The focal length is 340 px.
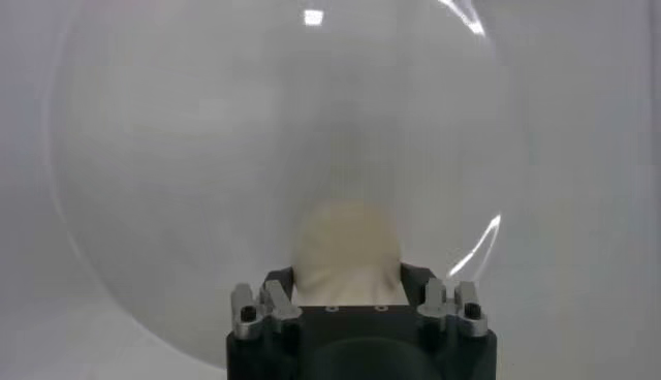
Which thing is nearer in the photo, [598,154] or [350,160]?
[350,160]

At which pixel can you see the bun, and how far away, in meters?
(348, 242), 0.232 meters

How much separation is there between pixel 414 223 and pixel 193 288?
0.169 meters

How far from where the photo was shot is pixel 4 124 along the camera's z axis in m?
0.202

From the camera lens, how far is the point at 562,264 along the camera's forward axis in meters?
0.316

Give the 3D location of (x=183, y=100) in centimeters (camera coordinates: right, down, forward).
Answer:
(-9.8, -6.2, 22.2)

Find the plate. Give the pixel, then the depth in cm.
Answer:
(208,156), 22.8 cm

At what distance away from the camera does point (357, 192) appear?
25.6 cm

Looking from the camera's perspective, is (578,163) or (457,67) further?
(578,163)

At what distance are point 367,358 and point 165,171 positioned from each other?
0.170 m

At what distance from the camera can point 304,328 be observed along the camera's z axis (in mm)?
147

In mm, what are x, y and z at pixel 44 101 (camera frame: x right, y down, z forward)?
(-177, -58, 207)

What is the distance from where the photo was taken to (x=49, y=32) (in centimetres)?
20.7

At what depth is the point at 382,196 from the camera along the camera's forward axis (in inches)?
10.30

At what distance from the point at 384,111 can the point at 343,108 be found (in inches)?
1.30

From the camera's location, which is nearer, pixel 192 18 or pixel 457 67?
pixel 192 18

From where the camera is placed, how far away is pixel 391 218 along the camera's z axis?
26.4 centimetres

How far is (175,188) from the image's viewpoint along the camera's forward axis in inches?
8.71

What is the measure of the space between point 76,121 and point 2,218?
0.077 meters
